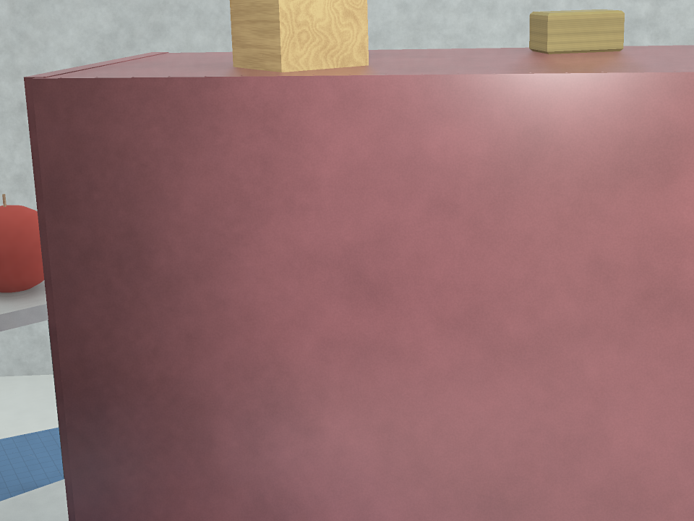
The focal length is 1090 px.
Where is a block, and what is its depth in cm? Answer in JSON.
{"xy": [576, 31], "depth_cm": 62.1}
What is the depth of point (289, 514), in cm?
59.6
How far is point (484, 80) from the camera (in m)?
0.52
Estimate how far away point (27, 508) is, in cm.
102.4
